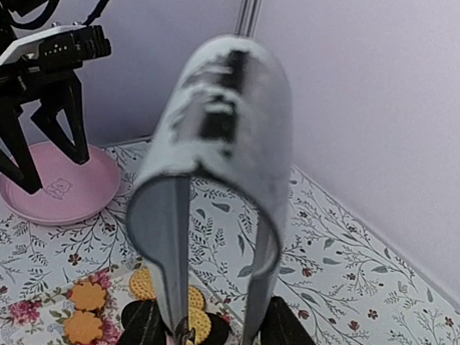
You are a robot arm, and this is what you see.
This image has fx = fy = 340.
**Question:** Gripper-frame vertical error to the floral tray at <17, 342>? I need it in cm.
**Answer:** down 23.4

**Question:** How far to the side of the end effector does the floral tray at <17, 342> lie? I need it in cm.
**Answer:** left 20.8

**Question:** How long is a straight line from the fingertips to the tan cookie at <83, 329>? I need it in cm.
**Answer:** 29.4

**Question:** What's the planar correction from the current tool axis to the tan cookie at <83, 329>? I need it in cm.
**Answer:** left 13.3 / down 22.8

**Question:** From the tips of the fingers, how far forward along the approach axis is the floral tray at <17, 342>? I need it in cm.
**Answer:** 10.1

